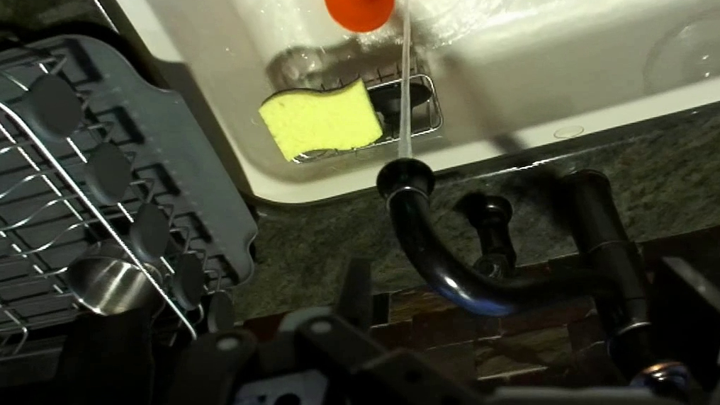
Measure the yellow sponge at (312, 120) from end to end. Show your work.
Physical span ≈ 11.6 cm
Edge pixels: (269, 129), (373, 109)
Apparent span = √((373 - 269)² + (129 - 109)²) = 106 px
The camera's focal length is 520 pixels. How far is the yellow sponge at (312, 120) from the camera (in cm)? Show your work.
Distance from the camera = focal length · physical span / apparent span = 520 · 11.6 / 106 = 56.9 cm
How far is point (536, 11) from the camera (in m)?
0.644
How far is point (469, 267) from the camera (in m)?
0.274
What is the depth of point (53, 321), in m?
0.623
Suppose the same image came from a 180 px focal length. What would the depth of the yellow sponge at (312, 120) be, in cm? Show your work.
Distance from the camera = focal length · physical span / apparent span = 180 · 11.6 / 106 = 19.7 cm
